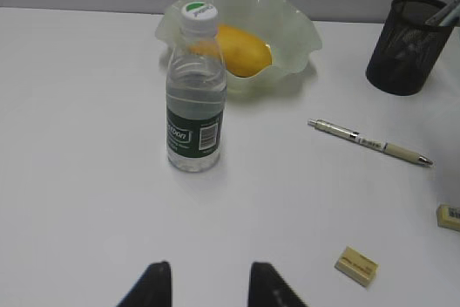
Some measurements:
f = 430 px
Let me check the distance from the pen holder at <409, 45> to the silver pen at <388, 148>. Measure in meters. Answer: 0.142
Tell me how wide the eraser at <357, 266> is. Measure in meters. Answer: 0.022
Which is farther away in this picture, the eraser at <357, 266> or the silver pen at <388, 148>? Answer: silver pen
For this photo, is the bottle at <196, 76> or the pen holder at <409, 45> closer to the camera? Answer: bottle
